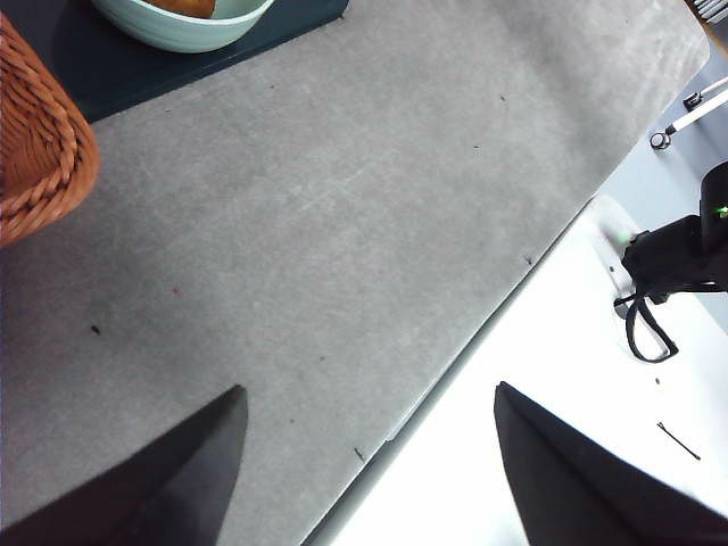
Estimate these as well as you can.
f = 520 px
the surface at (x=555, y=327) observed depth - 0.42 m
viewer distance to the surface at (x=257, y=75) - 0.36 m
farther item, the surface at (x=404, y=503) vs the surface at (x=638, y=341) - the surface at (x=638, y=341)
